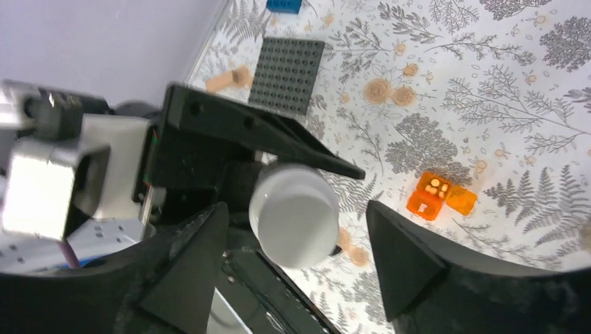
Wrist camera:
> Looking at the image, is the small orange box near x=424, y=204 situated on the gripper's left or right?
right
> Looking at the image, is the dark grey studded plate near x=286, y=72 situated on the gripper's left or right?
left
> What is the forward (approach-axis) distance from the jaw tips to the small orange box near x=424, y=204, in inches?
5.5 in
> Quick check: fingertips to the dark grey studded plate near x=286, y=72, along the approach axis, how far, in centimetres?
39.4 cm
